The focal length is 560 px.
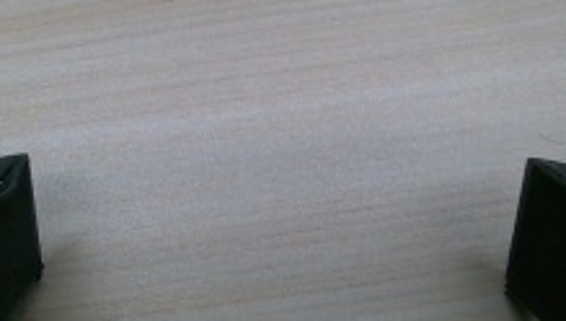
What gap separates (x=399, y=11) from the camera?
0.433 ft

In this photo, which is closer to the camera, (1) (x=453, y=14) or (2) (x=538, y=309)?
(2) (x=538, y=309)

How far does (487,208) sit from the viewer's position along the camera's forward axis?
0.363 feet

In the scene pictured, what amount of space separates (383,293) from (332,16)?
2.50 inches

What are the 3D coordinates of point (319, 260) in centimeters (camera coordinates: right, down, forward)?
(0.6, 1.8, 10.3)

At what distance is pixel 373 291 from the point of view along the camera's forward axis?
0.333 ft

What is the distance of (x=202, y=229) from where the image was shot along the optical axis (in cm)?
10.4

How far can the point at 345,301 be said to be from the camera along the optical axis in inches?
3.94

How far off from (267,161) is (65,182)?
0.130ft

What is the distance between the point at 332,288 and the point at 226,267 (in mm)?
19

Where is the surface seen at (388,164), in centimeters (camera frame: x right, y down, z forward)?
(2.1, 0.1, 11.4)

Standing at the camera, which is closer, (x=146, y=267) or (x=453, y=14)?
(x=146, y=267)

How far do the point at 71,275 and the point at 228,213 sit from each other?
31mm

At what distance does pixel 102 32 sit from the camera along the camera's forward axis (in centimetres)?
12.3

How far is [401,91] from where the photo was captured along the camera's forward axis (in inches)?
4.79

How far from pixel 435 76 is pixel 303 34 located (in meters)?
0.030

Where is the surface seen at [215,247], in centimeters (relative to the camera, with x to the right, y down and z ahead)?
(-1.3, 1.6, 10.3)

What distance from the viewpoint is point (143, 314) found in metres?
0.096

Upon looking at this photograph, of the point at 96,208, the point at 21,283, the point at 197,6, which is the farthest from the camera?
the point at 197,6

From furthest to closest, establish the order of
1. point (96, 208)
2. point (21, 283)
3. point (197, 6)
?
point (197, 6) > point (96, 208) > point (21, 283)

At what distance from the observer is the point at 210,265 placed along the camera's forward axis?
0.101 meters

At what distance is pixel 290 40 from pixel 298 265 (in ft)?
0.169
